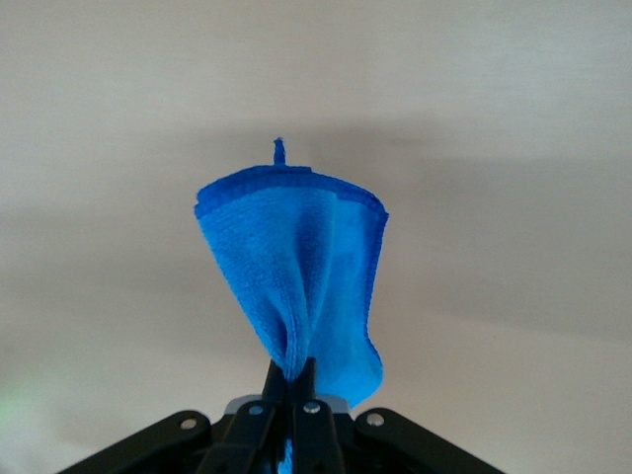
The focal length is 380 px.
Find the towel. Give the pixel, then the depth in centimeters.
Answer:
[296, 268], 14.5 centimeters

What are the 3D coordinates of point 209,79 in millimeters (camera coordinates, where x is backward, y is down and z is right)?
(-356, -149, -102)

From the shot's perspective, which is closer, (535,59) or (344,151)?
(535,59)

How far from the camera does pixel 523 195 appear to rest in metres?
0.314

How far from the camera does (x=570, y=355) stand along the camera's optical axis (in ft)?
1.134

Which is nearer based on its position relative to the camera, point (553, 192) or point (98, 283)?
point (553, 192)

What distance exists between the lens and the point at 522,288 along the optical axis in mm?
339

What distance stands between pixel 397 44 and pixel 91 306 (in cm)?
47.5

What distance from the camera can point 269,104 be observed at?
0.348m

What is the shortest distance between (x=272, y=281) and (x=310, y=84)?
24.4 centimetres

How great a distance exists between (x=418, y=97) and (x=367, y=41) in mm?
61

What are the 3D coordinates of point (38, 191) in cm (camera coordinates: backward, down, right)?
(-46.1, -5.8, -34.2)

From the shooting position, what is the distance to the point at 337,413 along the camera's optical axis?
12.3cm

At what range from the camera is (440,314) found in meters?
0.368

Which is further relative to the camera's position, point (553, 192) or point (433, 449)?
point (553, 192)

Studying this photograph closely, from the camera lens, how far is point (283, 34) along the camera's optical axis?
32.5 cm

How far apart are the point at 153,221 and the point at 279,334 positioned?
1.092 feet

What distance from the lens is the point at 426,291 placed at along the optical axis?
1.197 feet
